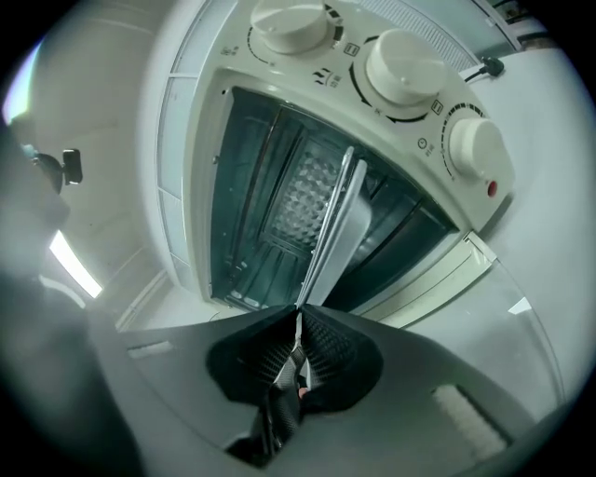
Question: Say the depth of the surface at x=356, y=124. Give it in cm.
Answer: About 6.2 centimetres.

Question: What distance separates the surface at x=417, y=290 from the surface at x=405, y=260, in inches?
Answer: About 1.9 inches.

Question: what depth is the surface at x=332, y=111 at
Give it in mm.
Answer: About 60 millimetres.

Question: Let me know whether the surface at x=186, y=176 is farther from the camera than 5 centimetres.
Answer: Yes.

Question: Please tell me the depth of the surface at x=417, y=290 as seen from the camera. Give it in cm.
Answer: About 10.9 centimetres.

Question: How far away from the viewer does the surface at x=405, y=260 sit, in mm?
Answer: About 149 millimetres.

